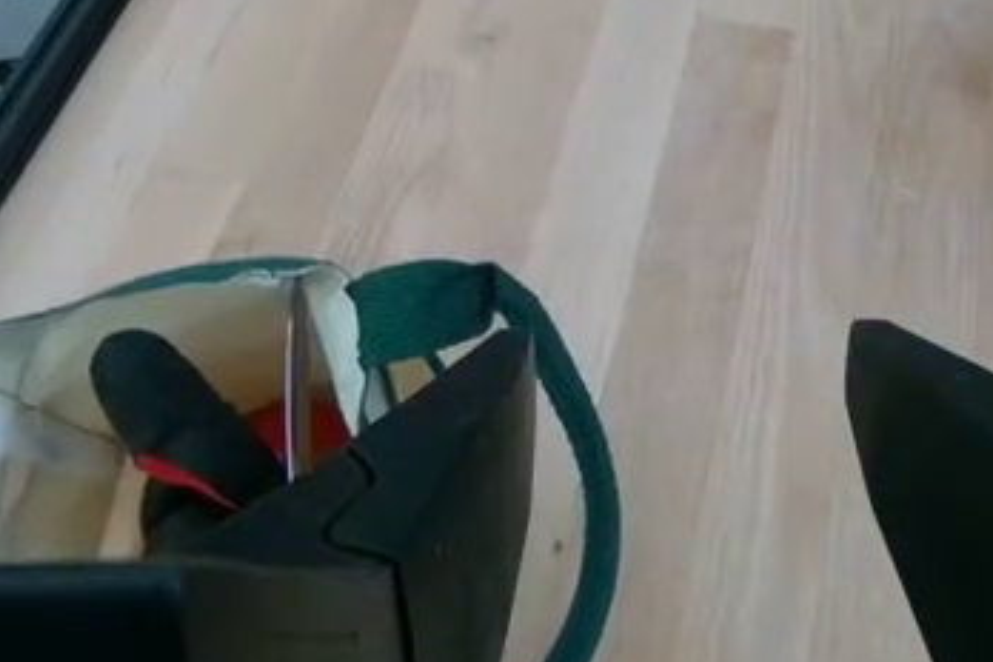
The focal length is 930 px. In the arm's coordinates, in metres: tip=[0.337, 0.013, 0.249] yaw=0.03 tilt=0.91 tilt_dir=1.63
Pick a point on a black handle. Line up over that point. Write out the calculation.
Black handle: pixel (169, 420)
Spot straight below the gripper: (660, 629)
Error right in the image: about -0.129 m
Error up in the image: about 0.036 m
Image right, in the arm's axes = (cos(yaw), sin(yaw)) = (cos(0.03), sin(0.03)) = (1.000, 0.030)
Image up, in the arm's axes = (-sin(yaw), cos(yaw)) = (-0.030, 1.000)
Move = error right * image right + error up * image up = -0.129 * (1.000, 0.030) + 0.036 * (-0.030, 1.000) = (-0.130, 0.032) m
Target = tip + move = (0.337, 0.013) + (-0.130, 0.032) = (0.207, 0.045) m
Length of the move = sqrt((-0.130)^2 + 0.032^2) = 0.134 m
Lined up before the move (within 0.02 m)? 0.134 >= 0.02, so no
